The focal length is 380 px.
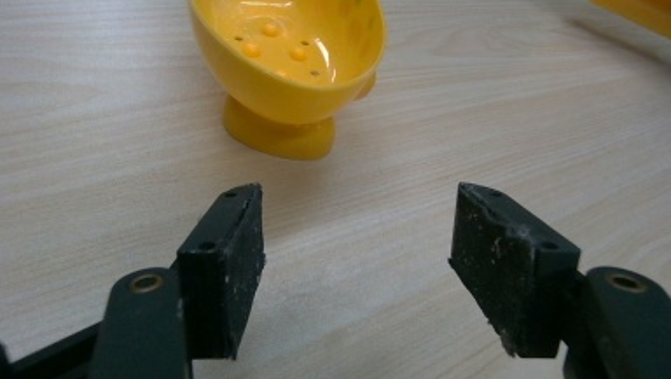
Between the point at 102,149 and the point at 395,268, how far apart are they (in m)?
0.121

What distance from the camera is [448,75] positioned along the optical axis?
0.799 feet

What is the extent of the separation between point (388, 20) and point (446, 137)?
0.115 m

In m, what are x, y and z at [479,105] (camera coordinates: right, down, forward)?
(0.088, -0.051, 0.231)

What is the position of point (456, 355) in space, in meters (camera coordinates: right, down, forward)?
(0.042, 0.057, 0.131)

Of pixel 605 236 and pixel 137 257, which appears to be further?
pixel 605 236

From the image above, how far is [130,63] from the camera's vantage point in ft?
0.571

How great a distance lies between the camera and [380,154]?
18.2 cm

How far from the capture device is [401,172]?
0.586 feet

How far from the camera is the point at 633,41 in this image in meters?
0.382

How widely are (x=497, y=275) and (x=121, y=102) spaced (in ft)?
0.518

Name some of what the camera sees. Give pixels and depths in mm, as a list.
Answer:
- dish [296,53]: 171 mm

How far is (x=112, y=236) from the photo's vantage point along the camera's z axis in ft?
0.407

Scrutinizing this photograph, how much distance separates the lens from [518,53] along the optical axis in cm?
29.1

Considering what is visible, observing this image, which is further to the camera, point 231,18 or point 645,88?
point 645,88

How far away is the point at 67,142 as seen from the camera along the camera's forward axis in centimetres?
14.0

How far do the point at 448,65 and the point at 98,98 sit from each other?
0.204 meters

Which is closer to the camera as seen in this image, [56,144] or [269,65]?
[56,144]
